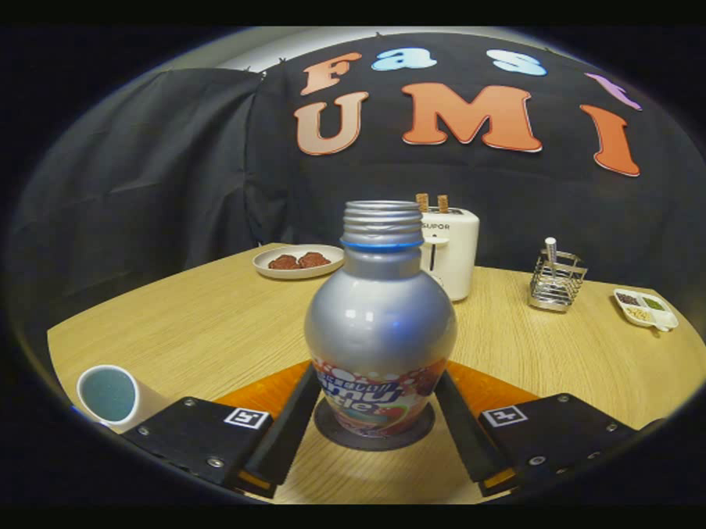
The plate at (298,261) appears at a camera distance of 58.7 centimeters.
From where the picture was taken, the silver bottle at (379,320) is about 8.7 centimeters away.
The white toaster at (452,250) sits 38.4 centimeters from the camera.
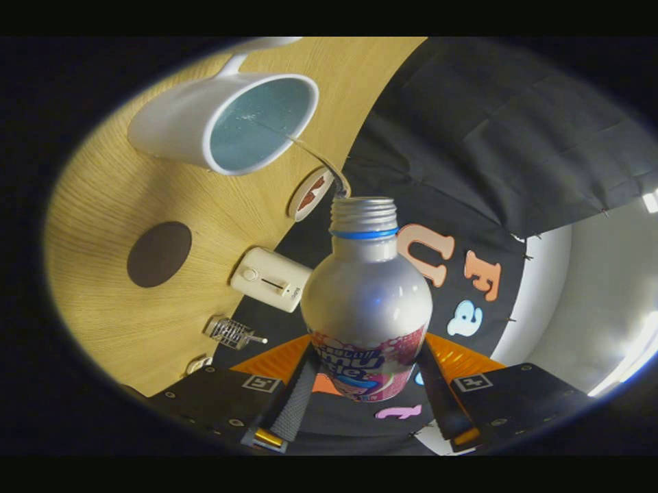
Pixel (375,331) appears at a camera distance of 8.6 centimeters.
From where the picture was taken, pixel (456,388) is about 6.0 centimeters away.
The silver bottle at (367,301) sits 8.7 centimeters from the camera.
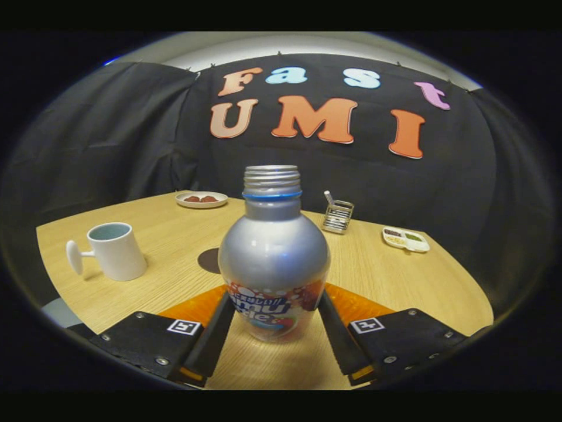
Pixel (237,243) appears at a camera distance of 9.5 centimeters.
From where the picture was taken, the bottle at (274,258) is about 8.8 centimeters away.
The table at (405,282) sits 30.2 centimeters from the camera.
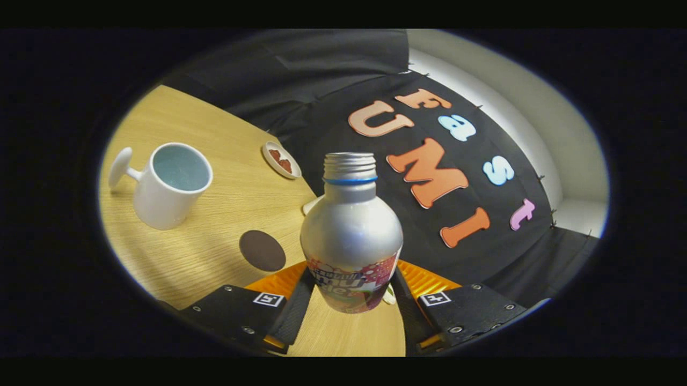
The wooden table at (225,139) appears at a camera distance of 33.4 centimeters.
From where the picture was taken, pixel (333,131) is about 82.4 centimeters away.
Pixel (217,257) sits 16.8 centimeters from the camera.
